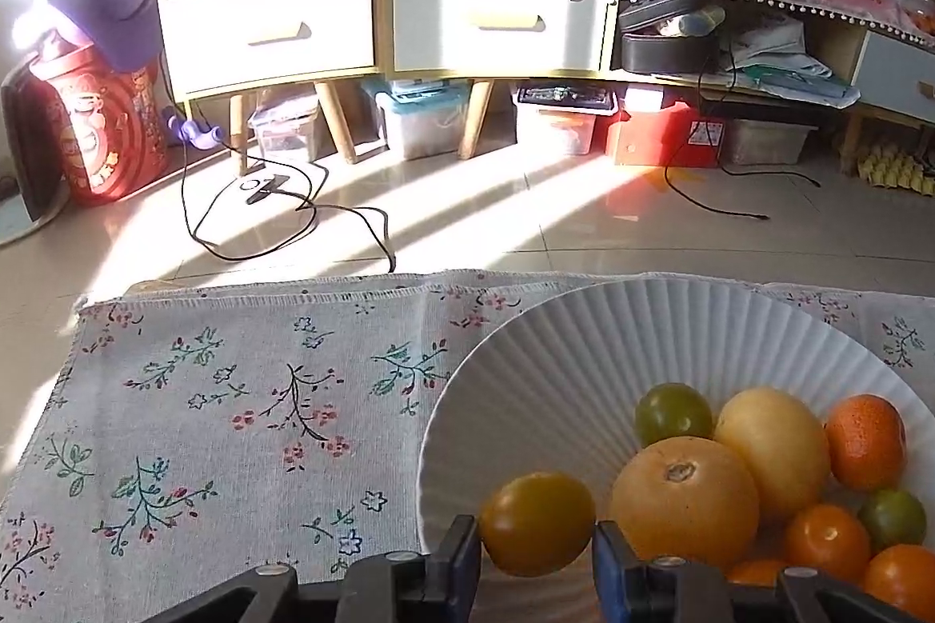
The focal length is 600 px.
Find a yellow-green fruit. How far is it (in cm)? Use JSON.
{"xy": [539, 523], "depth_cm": 14.4}
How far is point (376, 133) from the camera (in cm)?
110.4
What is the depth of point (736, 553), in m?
0.174
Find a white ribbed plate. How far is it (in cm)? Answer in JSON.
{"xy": [555, 361], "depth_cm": 23.2}
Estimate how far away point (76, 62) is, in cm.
71.8
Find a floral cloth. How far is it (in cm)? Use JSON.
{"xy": [235, 425], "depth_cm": 22.8}
